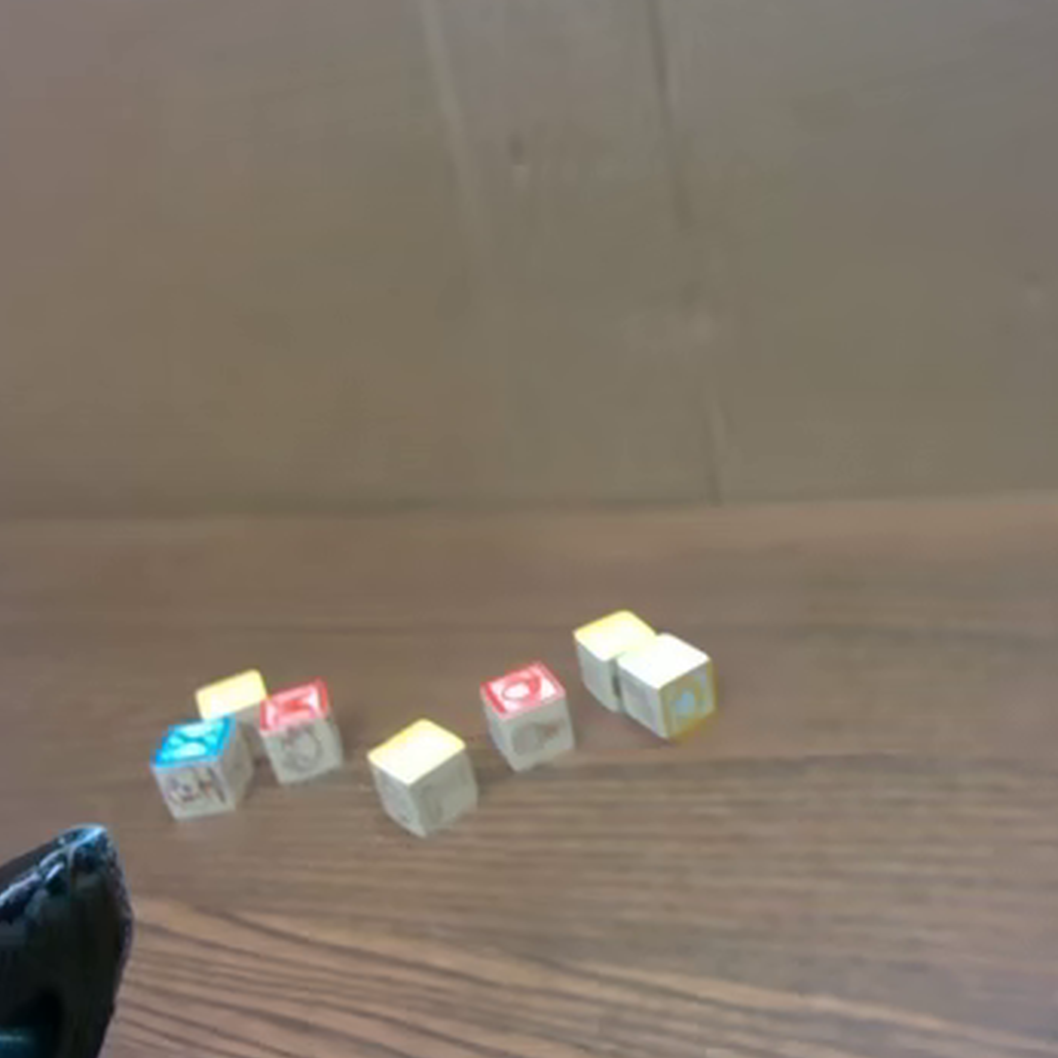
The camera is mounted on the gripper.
> What does the whitish block at <203, 762> measure across? A rough figure will do.
4 cm
> the depth at the whitish block at <203, 762>? A rough figure will do.
43 cm
